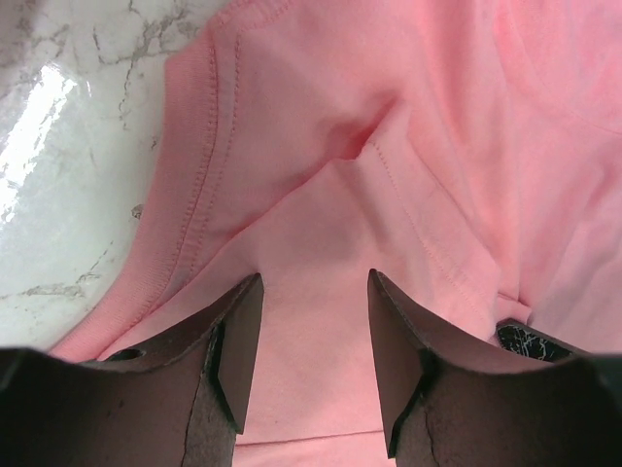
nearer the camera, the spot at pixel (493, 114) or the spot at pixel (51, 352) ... spot at pixel (51, 352)
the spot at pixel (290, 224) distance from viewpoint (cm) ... 14.6
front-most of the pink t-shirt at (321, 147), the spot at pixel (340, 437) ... pink t-shirt at (321, 147)
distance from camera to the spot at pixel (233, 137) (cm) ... 12.9
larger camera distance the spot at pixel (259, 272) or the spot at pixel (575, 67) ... spot at pixel (575, 67)
